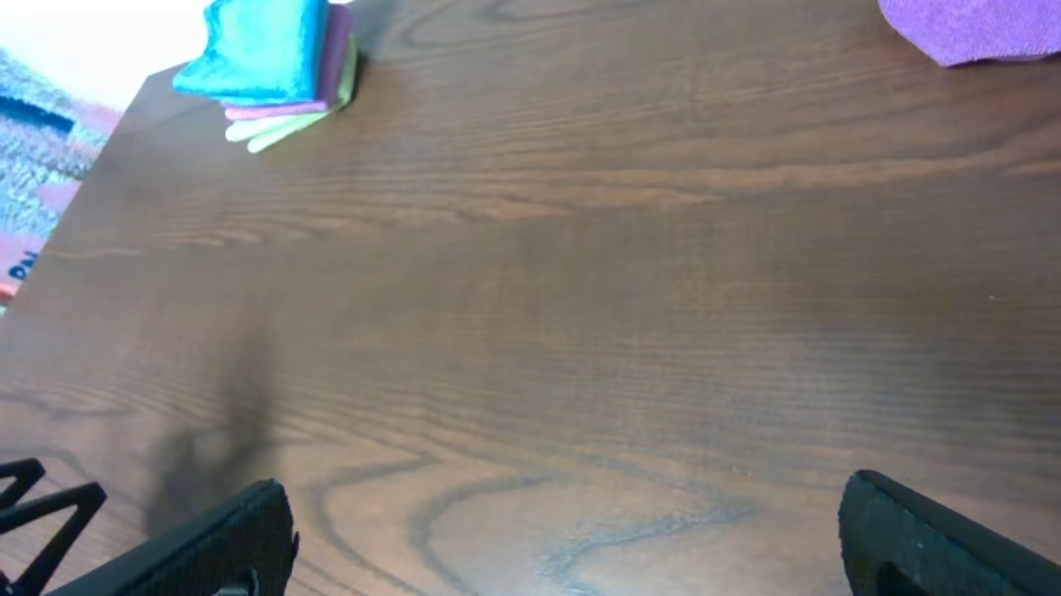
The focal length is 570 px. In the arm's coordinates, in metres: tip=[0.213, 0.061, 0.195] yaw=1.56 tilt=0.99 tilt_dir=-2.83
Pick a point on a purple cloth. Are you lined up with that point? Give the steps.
Purple cloth: pixel (965, 32)
Where the gripper would land if lowered straight down: (748, 578)
Gap right in the picture ≈ 0.155 m
Gap up in the picture ≈ 0.260 m
Picture right, in the arm's axes = (cos(yaw), sin(yaw)) = (cos(1.56), sin(1.56)) = (0.011, 1.000)
Picture up, in the arm's axes = (-sin(yaw), cos(yaw)) = (-1.000, 0.011)
Move = gap right × picture right + gap up × picture up = 0.155 × (0.011, 1.000) + 0.260 × (-1.000, 0.011) = (-0.258, 0.158) m
New position = tip + move = (0.213, 0.061) + (-0.258, 0.158) = (-0.045, 0.219) m
Length of the move = √((-0.258)² + 0.158²) = 0.303 m
Lined up (within 0.02 m)? 0.303 ≥ 0.02, so no
